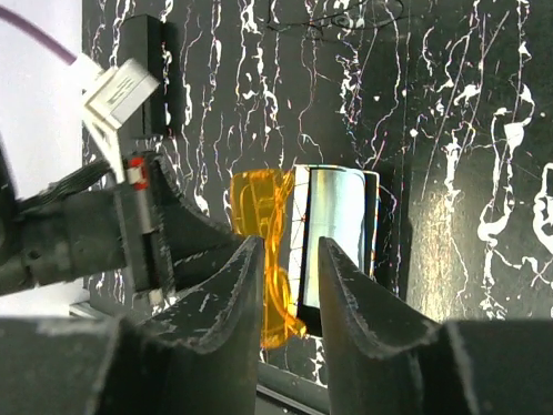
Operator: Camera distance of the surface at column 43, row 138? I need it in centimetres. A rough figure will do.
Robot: 75
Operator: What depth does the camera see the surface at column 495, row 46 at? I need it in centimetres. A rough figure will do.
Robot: 32
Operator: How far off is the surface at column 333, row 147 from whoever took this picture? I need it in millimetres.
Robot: 421
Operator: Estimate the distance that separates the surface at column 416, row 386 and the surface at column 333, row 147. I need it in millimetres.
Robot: 384
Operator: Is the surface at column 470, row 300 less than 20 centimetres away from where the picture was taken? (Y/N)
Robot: N
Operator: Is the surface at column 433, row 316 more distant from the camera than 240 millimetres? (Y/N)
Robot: Y
